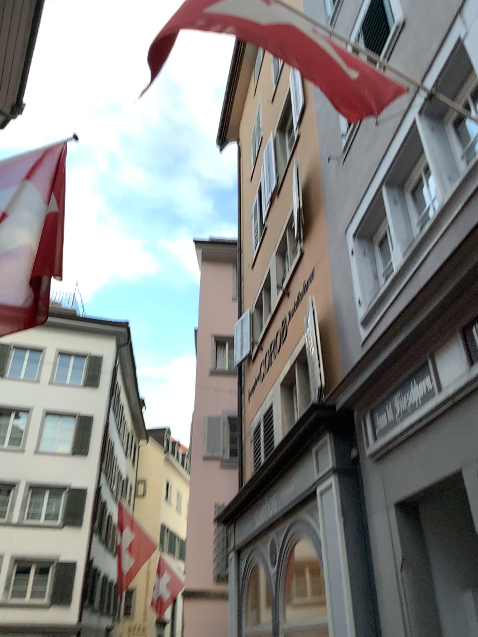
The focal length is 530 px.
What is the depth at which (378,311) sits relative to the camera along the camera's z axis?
15.3 feet

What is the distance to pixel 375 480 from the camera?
4562 millimetres

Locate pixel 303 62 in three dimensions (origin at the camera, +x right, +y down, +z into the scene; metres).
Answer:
(0.26, -1.00, 2.12)

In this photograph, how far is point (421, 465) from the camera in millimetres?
4027

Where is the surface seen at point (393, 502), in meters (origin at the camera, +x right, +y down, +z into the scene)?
(1.27, 1.56, 4.34)

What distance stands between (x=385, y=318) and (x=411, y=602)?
7.09 feet

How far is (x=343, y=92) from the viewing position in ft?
7.00

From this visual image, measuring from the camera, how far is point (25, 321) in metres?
3.39

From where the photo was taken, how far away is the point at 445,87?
4.25m

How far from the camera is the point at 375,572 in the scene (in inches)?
173

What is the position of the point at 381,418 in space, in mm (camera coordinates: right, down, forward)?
(1234, 916, 4578)

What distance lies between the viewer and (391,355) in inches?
170

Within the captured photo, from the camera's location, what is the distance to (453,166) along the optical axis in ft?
13.4

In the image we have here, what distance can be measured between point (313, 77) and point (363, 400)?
10.8ft

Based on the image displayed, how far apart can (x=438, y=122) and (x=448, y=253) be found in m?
1.47
